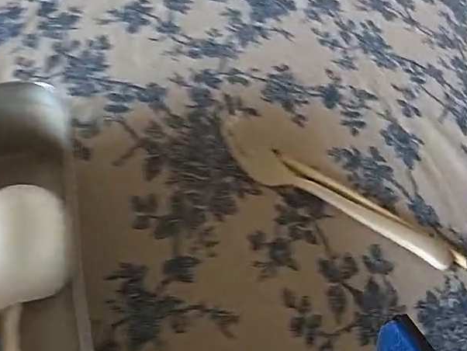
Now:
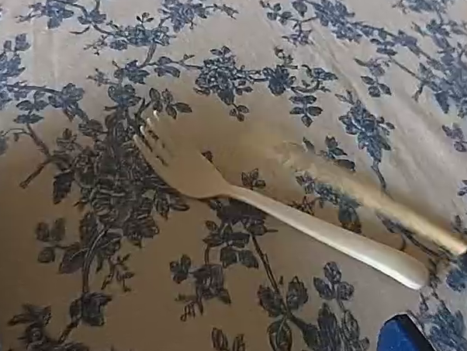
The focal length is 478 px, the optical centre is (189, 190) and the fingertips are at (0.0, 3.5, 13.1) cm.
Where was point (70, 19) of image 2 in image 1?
[148, 27]
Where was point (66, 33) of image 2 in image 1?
[145, 38]
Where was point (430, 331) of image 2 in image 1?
[452, 307]
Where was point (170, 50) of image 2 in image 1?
[238, 63]
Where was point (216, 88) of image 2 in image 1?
[279, 99]
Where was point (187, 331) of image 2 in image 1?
[262, 290]
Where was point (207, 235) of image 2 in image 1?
[277, 215]
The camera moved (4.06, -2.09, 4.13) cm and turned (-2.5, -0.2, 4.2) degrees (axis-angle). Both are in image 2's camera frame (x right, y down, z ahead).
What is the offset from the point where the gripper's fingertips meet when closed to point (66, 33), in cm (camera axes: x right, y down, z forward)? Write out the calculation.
Match in image 1: (145, 38)
Lens distortion: too large to triangulate
Depth ≈ 29.6 cm
Right of the camera ≈ -8.1 cm
Down from the camera ≈ -10.3 cm
From the fingertips = (right, down, depth) - fingertips = (-8.1, -10.3, 29.6) - (0.0, 3.5, 13.1) = (-8.1, -13.8, 16.5) cm
Between the fingers? no
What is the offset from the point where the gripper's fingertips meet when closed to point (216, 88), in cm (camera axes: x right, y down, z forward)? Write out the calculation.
Match in image 1: (279, 99)
Lens distortion: small
With the camera's turn undone = (279, 99) rotated by (2.5, 0.2, -4.2) degrees = (274, 71)
Parallax in x = 274 - 216 = 58 px
Pixels from centre = 274 - 189 = 85 px
Depth = (focal length × move right - pixels from centre × move ahead) / parallax = (478 × 4.06 - 85 × 4.13) / 58 = (1940.68 - 351.05) / 58 = 1589.63 / 58 = 27.4 cm
Right of the camera = (x - centre x) × depth / focal length = (216 - 189) × 27.4 / 478 = 1.5 cm
Down from the camera = (y - centre y) × depth / focal length = (88 - 190) × 27.4 / 478 = -5.8 cm
From the fingertips = (right, down, depth) - fingertips = (1.5, -5.8, 27.4) - (0.0, 3.5, 13.1) = (1.5, -9.3, 14.3) cm
Between the fingers? no
